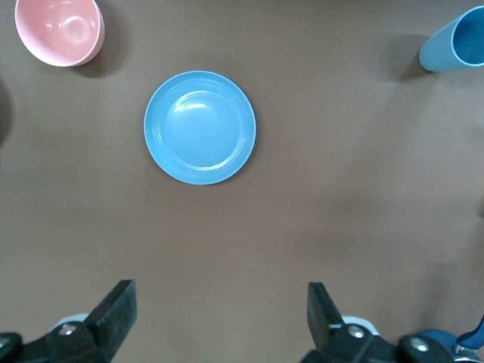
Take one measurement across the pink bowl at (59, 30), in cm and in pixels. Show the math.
Actual size ≈ 13.5 cm
Opposite edges: (18, 33), (103, 33)
Apparent size = 103 - 18 = 85 px
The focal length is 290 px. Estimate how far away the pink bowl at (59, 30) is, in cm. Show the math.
Distance = focal length · actual size / apparent size = 290 · 13.5 / 85 = 46.1 cm
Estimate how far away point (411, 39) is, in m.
0.50
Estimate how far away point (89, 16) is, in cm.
49.4
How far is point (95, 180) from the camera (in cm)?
56.3
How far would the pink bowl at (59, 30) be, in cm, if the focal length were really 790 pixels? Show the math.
Distance = focal length · actual size / apparent size = 790 · 13.5 / 85 = 125.5 cm
